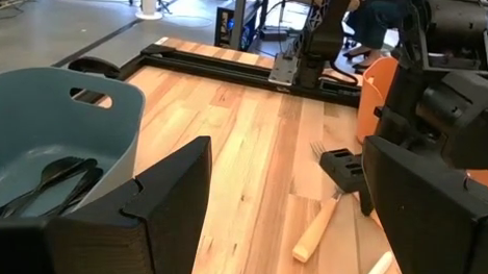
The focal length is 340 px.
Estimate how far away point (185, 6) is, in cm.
404.0
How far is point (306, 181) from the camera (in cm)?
48.0
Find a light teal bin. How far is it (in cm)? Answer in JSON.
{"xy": [9, 124], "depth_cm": 41.2}
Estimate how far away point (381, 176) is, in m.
0.093
